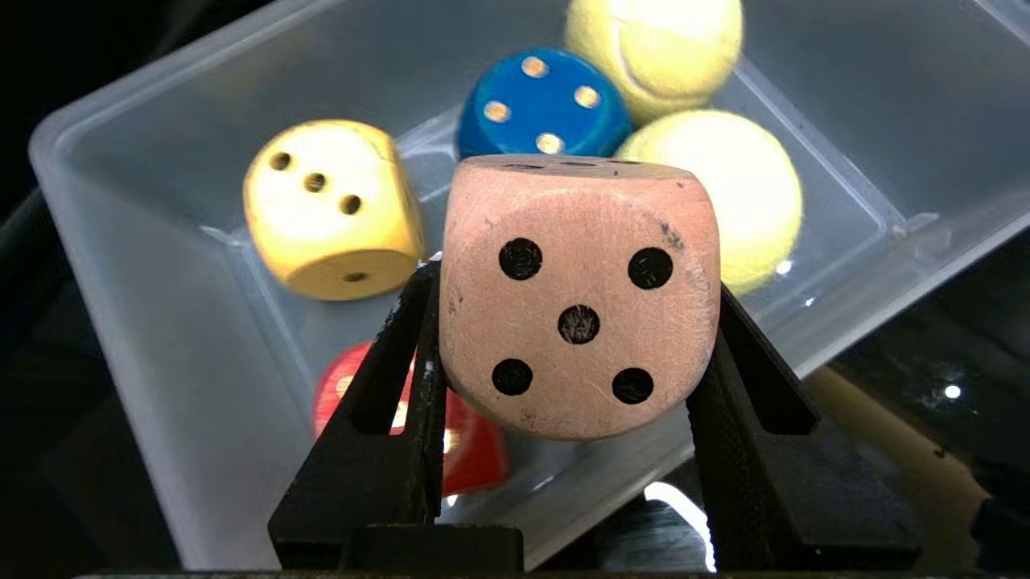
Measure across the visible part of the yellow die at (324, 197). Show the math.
Real size ≈ 6.5 cm
Opposite edges: (298, 125), (362, 298)
Apparent size = √((362 - 298)² + (298 - 125)²) = 184 px
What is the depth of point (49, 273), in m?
0.213
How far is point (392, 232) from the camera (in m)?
0.168
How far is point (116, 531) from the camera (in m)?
0.185
